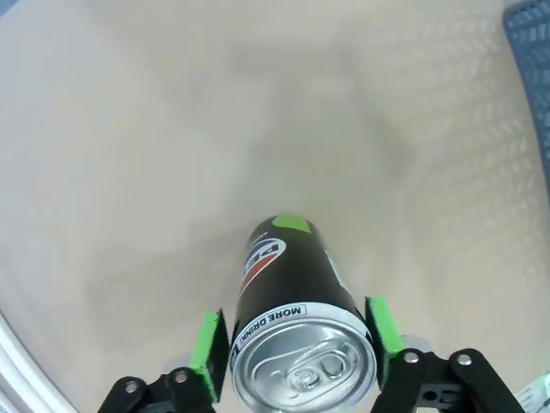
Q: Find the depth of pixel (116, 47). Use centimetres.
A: Roughly 20.5 centimetres
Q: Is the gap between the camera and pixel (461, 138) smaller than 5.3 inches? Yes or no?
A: No
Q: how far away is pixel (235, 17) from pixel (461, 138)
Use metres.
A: Roughly 0.181 metres
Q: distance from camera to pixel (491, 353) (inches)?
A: Roughly 10.9 inches
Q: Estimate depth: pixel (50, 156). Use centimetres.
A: Roughly 22.2 centimetres
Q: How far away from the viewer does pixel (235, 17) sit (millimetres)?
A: Roughly 203 millimetres
